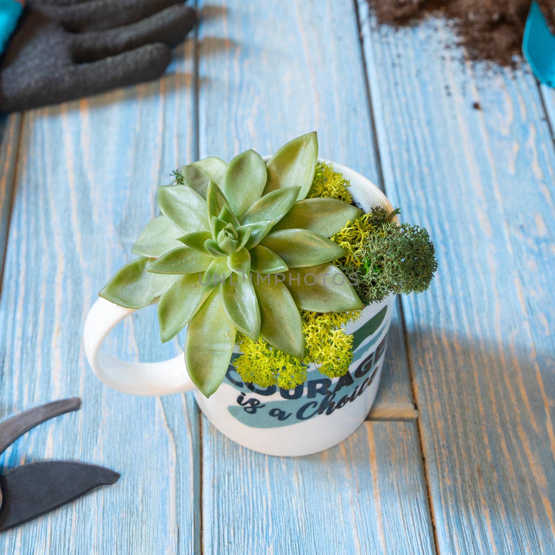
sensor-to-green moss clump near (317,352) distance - 12 in
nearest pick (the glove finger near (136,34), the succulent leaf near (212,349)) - the succulent leaf
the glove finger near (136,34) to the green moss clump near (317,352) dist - 11 in
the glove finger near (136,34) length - 3 in
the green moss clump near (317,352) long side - 2 in
